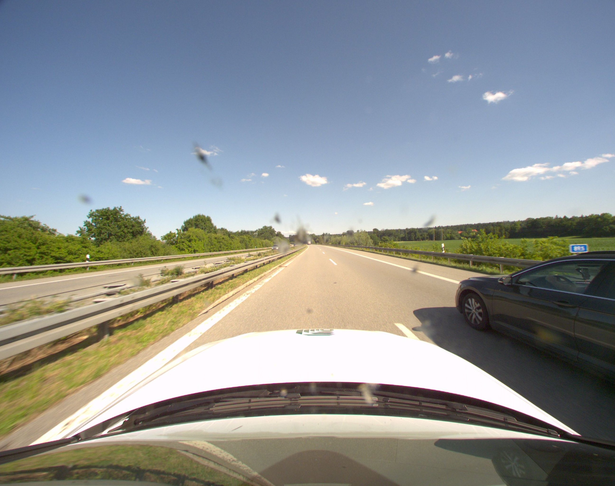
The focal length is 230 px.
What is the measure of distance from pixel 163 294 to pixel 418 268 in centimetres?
1185

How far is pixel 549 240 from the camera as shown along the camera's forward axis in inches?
518

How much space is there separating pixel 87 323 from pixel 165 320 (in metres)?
1.47

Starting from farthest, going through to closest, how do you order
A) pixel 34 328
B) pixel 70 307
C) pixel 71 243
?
pixel 71 243 → pixel 70 307 → pixel 34 328

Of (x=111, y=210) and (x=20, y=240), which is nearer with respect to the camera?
(x=20, y=240)

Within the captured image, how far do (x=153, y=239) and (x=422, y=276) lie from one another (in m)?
30.7

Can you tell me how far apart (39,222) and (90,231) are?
652cm

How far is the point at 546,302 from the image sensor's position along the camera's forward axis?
2758 millimetres

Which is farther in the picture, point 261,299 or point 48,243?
point 48,243

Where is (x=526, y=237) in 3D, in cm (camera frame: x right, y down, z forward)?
(1276, -23, 1369)

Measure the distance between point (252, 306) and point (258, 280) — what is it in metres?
4.37

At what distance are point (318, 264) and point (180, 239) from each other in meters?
30.5

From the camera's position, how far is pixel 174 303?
18.7 feet

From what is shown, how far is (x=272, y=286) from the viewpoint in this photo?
27.7ft

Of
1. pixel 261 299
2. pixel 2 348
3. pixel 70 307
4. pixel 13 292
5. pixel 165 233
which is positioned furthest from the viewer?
pixel 165 233

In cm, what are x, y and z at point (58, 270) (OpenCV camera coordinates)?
(-1895, 215, 1725)

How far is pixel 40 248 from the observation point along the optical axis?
16.4 meters

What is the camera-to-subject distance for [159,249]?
90.8ft

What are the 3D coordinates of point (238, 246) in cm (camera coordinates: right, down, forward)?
(-1796, 113, 5607)

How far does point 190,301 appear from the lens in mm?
6129

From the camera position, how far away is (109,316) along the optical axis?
3485mm

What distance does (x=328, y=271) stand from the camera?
12589 mm

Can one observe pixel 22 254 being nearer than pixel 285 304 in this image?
No
